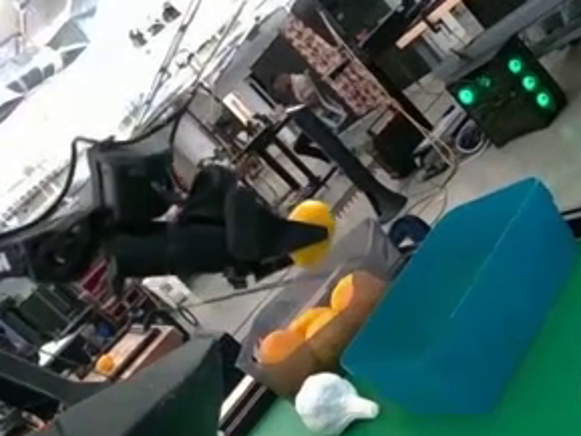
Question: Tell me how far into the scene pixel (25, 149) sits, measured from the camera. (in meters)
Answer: 4.440 meters

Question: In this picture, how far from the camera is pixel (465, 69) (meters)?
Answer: 3.571 meters

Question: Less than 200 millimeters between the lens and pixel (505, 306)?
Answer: no

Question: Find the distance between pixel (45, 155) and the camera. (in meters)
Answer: 4.456 meters

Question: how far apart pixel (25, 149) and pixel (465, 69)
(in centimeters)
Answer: 285.1 centimeters

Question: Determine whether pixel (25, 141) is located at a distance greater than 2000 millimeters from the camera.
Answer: yes

